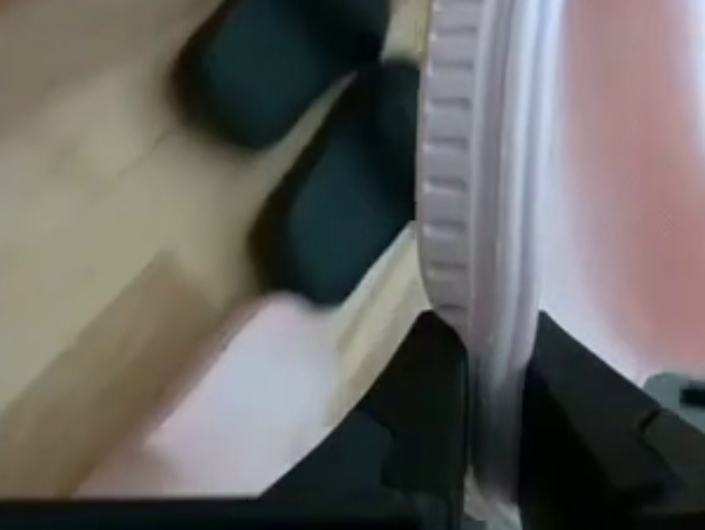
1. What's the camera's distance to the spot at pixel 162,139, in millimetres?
Estimated at 422 mm.
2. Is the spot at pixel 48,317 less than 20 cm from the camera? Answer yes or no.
No.
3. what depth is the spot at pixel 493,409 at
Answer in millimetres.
Somewhere near 92 mm.
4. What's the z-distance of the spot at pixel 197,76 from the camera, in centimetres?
About 41 cm from the camera.
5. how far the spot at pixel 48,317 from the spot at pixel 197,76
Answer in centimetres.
The distance is about 15 cm.
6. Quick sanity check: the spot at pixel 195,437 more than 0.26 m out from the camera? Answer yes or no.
Yes.
